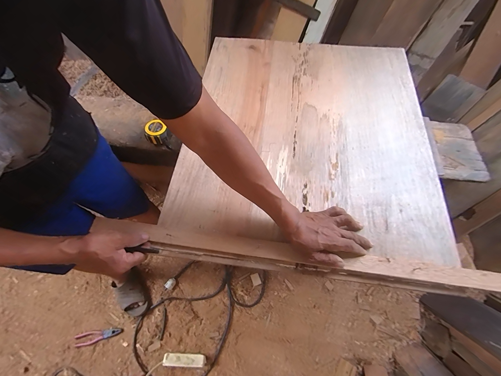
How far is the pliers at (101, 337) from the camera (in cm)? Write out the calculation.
Edges: (75, 339), (122, 328)
Real size parallel to the image plane ≈ 20.2 cm
Size in the image = √((122 − 75)² + (339 − 328)²) = 48 px
Focal length ≈ 220 px
Distance = focal length × real size ÷ size in the image = 220 × 20.2 ÷ 48 = 92.6 cm
